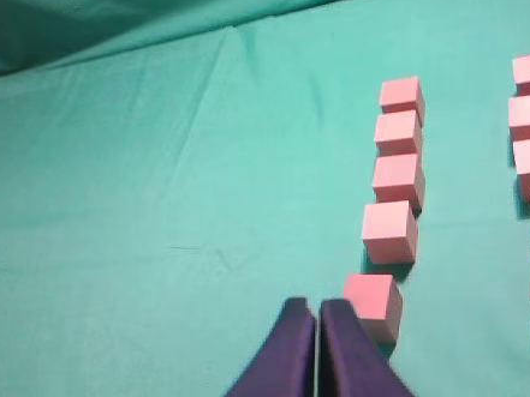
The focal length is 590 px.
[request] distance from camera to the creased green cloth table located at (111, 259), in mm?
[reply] Approx. 495 mm.
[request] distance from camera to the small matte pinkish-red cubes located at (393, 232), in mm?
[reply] Approx. 382 mm.
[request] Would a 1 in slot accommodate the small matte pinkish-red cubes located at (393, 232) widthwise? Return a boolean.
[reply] False
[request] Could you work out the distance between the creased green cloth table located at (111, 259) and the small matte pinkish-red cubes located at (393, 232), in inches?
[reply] Approx. 9.9 in.
